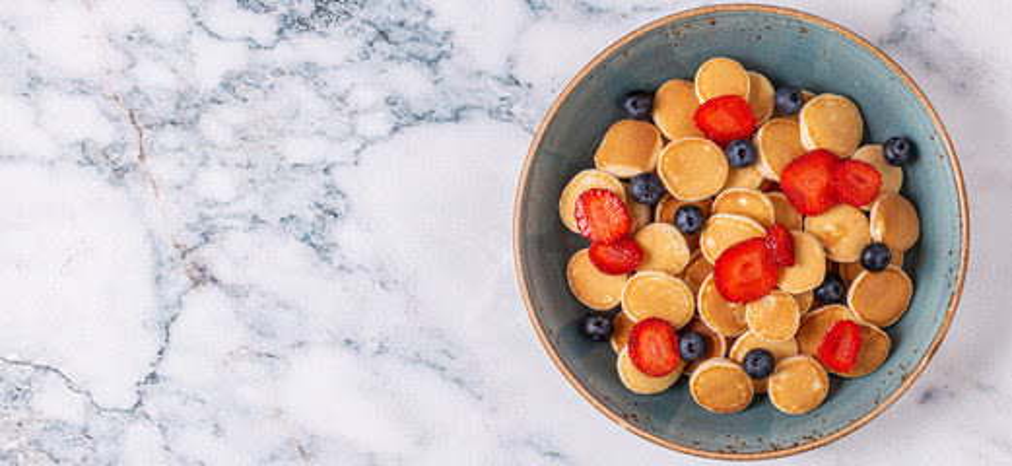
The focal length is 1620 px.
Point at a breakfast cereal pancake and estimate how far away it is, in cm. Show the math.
Pixel: (657, 298)
Edges: (622, 290), (694, 307)
Size in pixels = √((694 − 622)² + (307 − 290)²) = 74 px
True size ≈ 3.6 cm
Distance from the camera = focal length × true size ÷ size in pixels = 1620 × 3.6 ÷ 74 = 78.8 cm
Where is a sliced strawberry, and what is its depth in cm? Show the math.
Pixel: (744, 272)
Edges: (719, 292), (768, 255)
Size in pixels = √((768 − 719)² + (292 − 255)²) = 61 px
True size ≈ 2.9 cm
Distance from the camera = focal length × true size ÷ size in pixels = 1620 × 2.9 ÷ 61 = 77.0 cm
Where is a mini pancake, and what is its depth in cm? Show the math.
Pixel: (643, 379)
Edges: (616, 367), (673, 383)
Size in pixels = √((673 − 616)² + (383 − 367)²) = 59 px
True size ≈ 2.8 cm
Distance from the camera = focal length × true size ÷ size in pixels = 1620 × 2.8 ÷ 59 = 76.9 cm
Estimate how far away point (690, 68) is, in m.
0.793
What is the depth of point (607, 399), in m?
0.785
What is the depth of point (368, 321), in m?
0.843
